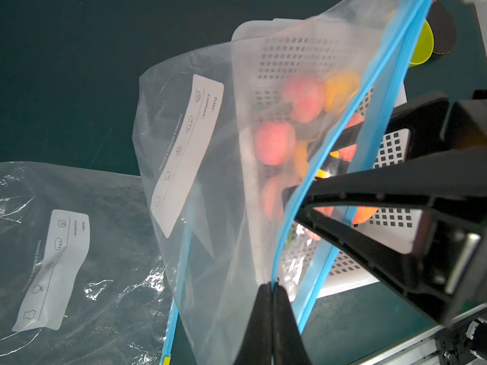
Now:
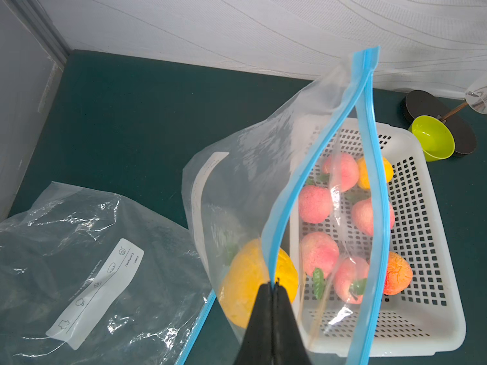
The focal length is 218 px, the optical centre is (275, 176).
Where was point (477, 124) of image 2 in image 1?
[459, 15]
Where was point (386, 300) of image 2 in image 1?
[355, 227]
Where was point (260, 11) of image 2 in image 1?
out of view
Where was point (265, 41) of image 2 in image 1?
out of view
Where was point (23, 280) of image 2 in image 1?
out of view
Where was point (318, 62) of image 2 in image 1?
out of view
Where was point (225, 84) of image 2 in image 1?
out of view
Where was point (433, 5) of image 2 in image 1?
out of view
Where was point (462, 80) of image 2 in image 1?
out of view
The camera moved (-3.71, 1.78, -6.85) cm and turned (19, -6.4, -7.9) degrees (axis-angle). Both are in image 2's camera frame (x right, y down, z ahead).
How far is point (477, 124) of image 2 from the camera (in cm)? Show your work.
In image 1: (459, 15)
Lens distortion: small, but non-square pixels can throw off triangulation
Estimated depth ≈ 63.9 cm
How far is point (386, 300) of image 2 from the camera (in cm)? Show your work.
In image 1: (355, 227)
Lens distortion: small, but non-square pixels can throw off triangulation
Estimated depth ≈ 41.4 cm
